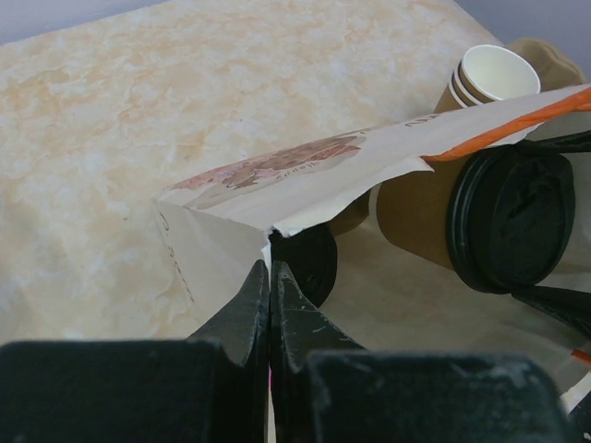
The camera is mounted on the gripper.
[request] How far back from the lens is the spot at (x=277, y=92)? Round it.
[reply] 0.53 metres
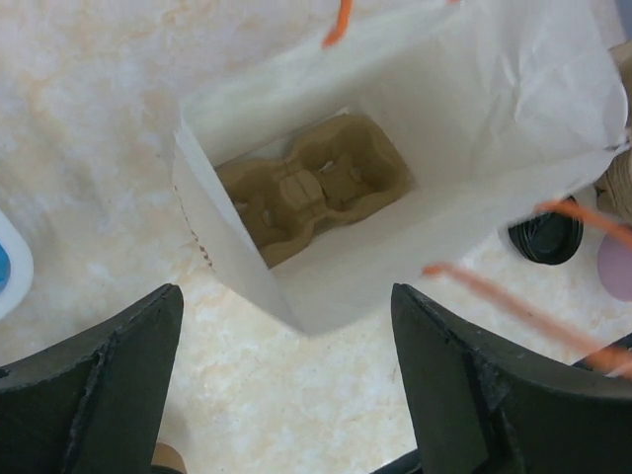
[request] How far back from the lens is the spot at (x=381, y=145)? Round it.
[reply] 0.42 metres
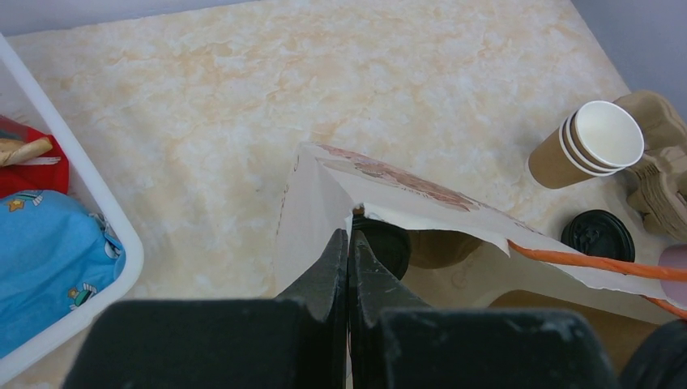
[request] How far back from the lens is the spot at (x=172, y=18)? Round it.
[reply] 0.51 metres
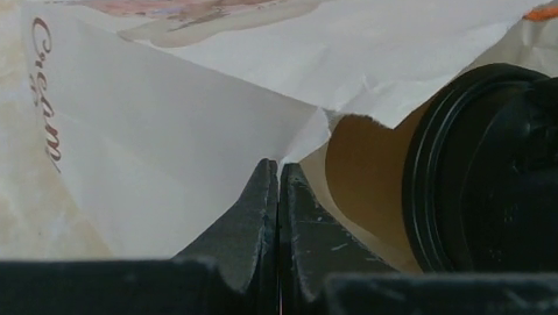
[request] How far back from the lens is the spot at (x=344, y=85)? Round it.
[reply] 0.12 metres
